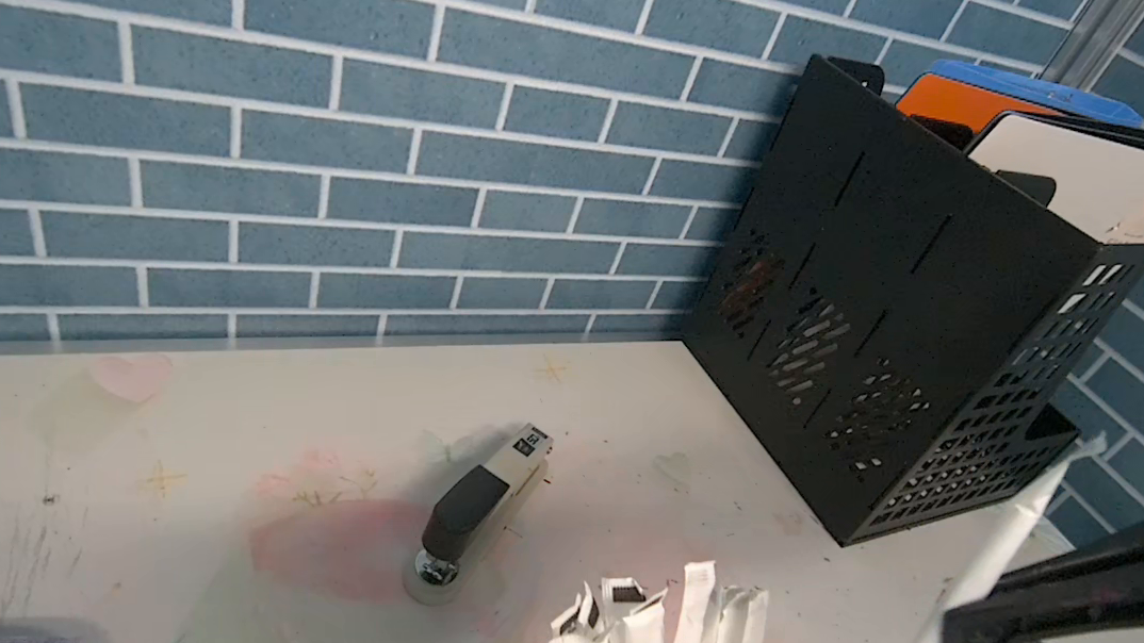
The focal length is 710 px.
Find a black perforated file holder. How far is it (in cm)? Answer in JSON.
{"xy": [904, 303], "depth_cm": 50.5}
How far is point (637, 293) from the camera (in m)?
0.697
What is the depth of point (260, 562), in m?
0.430
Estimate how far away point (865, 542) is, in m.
0.606
